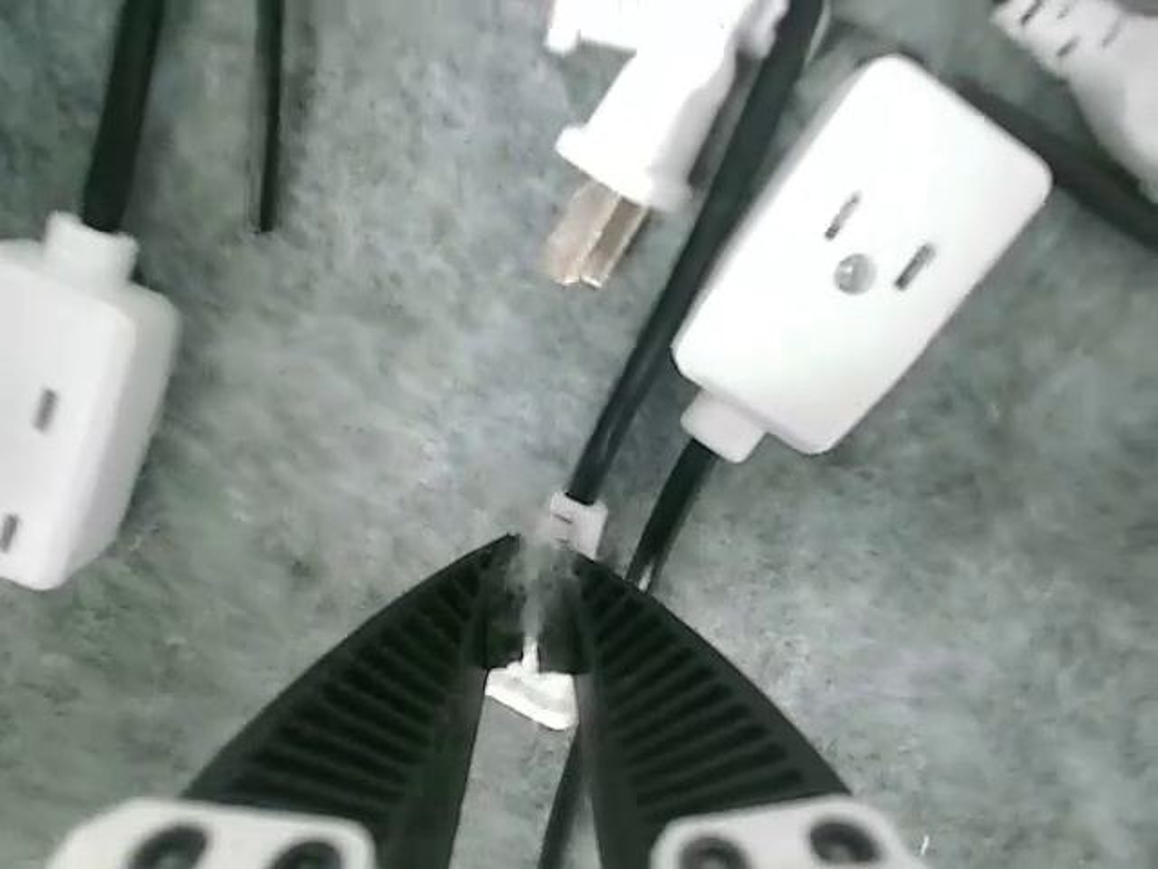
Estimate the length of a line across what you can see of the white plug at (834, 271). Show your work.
Physical size ≈ 3.2 cm
Opposite edges: (755, 207), (925, 345)
Apparent size = √((925 − 755)² + (345 − 207)²) = 219 px
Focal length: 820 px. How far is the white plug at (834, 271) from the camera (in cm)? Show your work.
Distance = focal length × physical size / apparent size = 820 × 3.2 / 219 = 12.0 cm
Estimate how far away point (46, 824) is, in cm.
18.1
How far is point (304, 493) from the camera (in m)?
0.157
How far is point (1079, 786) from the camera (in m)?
0.168
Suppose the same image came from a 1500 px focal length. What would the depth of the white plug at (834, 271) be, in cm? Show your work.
Distance = focal length × physical size / apparent size = 1500 × 3.2 / 219 = 21.9 cm
